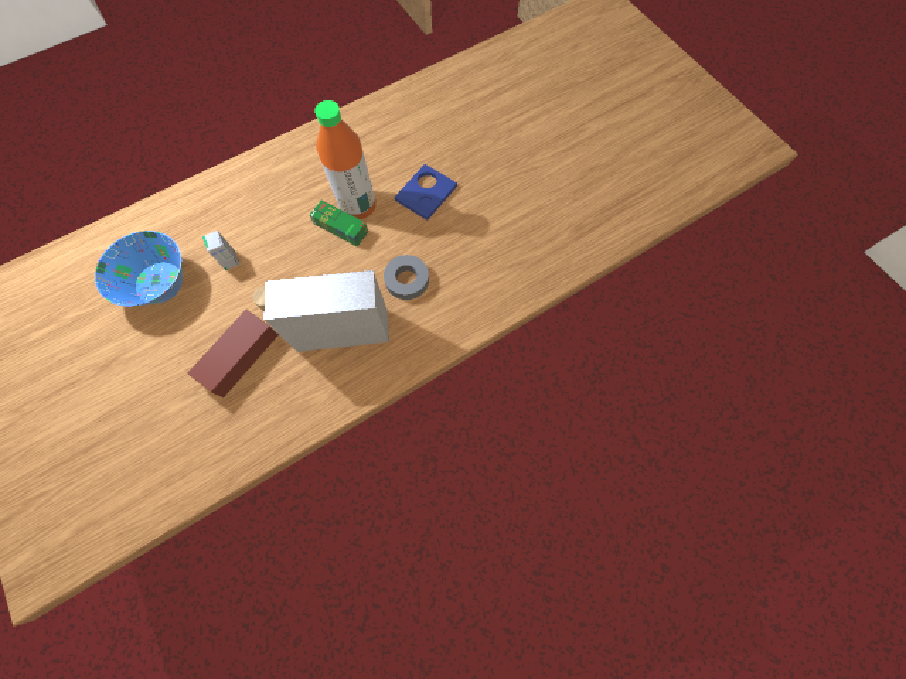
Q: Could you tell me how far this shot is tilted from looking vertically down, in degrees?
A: 20
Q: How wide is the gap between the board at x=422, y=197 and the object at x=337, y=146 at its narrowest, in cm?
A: 3.1
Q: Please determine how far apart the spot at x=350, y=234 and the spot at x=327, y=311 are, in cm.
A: 19.5
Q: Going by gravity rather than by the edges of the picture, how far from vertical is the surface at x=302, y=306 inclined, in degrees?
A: 90
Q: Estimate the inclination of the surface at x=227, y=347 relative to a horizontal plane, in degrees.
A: 0
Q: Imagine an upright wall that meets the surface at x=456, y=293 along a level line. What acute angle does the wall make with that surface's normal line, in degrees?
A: 0
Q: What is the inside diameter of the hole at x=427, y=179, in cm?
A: 3.3
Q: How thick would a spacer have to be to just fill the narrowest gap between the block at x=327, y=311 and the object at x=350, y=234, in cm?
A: 11.1
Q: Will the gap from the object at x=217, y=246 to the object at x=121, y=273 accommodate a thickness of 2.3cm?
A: Yes
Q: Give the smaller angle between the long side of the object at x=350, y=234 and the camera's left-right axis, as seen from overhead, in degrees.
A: 30
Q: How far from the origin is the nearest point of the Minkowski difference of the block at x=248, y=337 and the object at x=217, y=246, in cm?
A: 9.8
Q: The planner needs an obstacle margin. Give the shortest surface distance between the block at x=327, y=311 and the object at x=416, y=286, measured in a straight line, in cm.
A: 2.3
